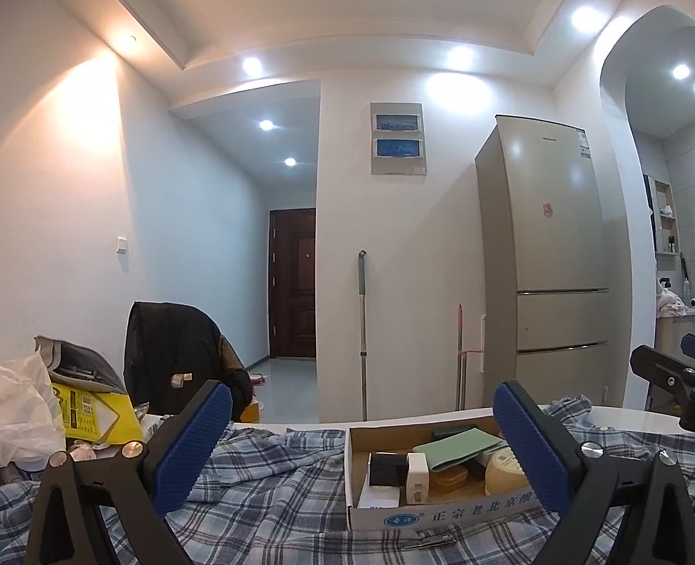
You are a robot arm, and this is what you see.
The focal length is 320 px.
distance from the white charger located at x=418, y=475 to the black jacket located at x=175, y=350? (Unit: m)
About 1.34 m
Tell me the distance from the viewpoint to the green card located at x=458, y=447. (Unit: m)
About 0.32 m
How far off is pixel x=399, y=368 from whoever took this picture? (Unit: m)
About 1.66 m
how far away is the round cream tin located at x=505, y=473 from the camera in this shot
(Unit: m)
About 0.24 m
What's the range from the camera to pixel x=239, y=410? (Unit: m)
About 1.37 m
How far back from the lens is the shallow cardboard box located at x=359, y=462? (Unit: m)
About 0.36 m
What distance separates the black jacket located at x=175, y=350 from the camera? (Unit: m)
About 1.28 m
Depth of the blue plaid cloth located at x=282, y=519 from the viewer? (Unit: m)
About 0.24 m
